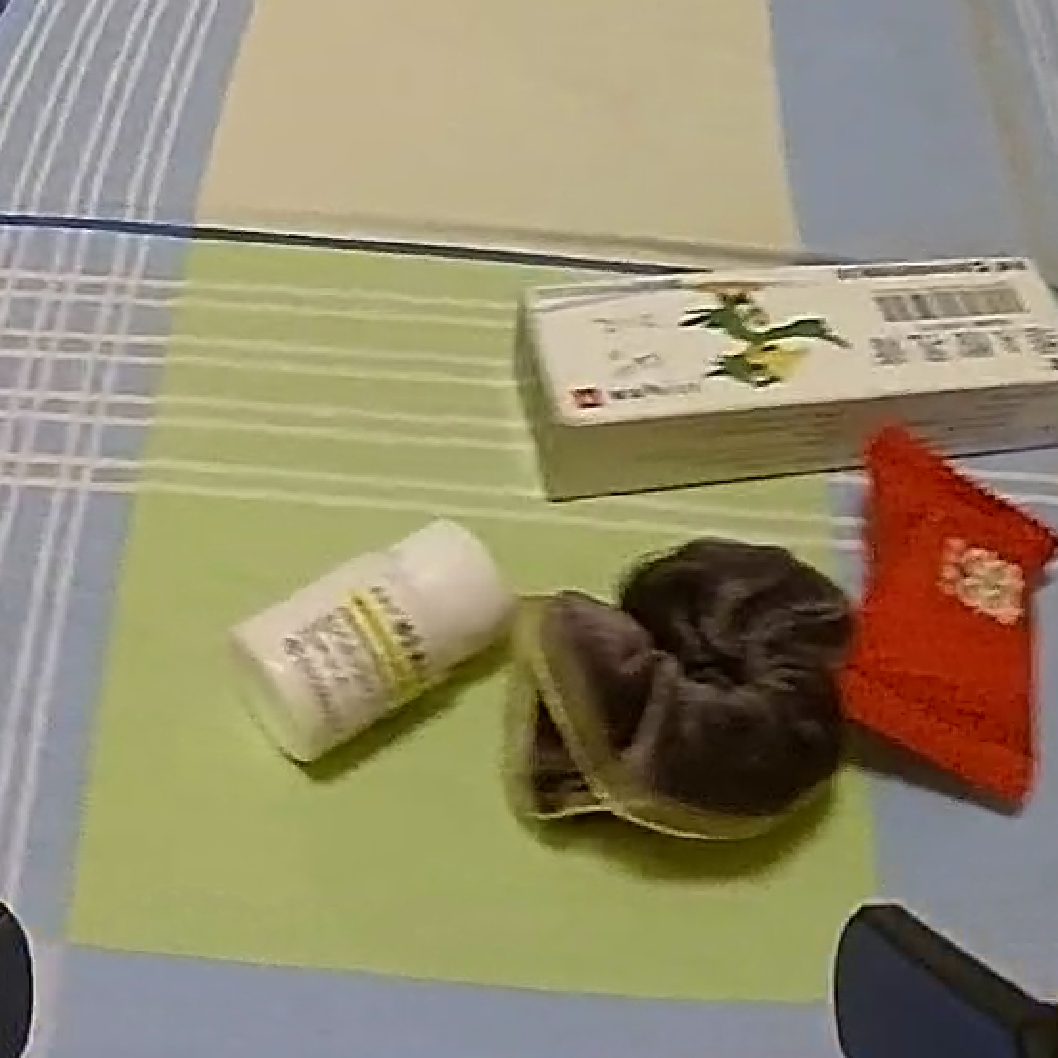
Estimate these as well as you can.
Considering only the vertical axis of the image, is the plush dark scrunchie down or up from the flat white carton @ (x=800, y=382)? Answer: down
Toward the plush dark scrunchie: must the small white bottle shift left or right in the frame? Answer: right
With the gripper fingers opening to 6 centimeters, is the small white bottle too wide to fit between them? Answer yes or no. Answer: no
